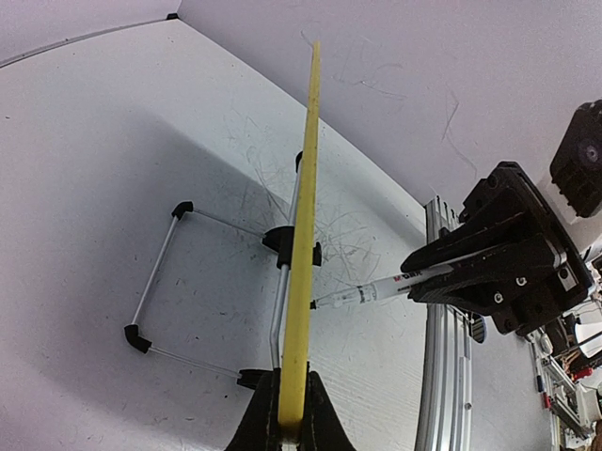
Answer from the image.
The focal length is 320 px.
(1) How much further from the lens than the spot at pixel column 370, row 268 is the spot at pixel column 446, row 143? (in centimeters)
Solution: 17.5 centimeters
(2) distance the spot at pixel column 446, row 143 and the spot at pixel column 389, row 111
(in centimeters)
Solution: 14.1 centimeters
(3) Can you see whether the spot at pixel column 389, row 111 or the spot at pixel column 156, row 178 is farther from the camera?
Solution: the spot at pixel column 389, row 111
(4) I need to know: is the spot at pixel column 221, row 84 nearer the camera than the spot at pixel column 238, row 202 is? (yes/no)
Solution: no
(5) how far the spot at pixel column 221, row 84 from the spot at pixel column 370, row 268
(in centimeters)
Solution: 39.2 centimeters
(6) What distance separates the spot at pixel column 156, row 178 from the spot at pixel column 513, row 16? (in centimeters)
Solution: 66.7 centimeters
